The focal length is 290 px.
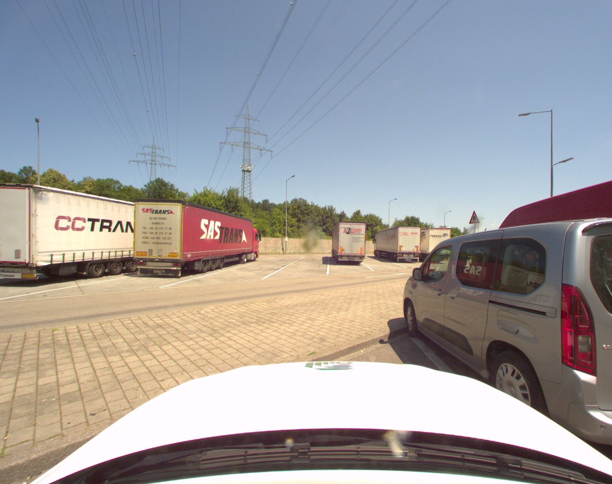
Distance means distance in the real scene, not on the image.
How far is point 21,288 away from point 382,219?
222 feet

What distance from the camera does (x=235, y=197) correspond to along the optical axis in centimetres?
4650

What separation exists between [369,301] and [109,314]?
6.39 metres

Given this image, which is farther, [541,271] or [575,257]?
[541,271]

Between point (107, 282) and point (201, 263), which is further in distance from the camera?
point (201, 263)

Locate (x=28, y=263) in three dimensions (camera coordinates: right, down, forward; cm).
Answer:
(-1094, 84, 1231)

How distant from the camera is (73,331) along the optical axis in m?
5.20

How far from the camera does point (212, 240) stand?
1939cm

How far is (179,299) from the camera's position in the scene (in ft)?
30.9

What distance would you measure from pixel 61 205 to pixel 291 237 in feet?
130

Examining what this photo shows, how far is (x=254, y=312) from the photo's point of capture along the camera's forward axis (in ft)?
21.8

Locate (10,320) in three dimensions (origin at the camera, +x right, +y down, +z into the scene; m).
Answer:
(-6.50, 1.72, 6.86)

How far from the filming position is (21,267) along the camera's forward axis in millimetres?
13772

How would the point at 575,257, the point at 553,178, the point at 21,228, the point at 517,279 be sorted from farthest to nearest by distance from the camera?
the point at 553,178 → the point at 21,228 → the point at 517,279 → the point at 575,257

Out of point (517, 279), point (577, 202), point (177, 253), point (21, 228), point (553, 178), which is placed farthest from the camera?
point (553, 178)

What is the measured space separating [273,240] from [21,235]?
3634 cm

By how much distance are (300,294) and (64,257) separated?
37.4ft

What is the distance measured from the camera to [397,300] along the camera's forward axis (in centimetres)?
801

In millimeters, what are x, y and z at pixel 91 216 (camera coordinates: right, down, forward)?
(-10331, -1212, 14933)

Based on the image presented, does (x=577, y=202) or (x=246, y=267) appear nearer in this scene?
(x=577, y=202)

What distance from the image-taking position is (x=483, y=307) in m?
2.76

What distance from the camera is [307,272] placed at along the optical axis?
19.6m

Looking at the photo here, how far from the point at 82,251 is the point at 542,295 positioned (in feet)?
56.9
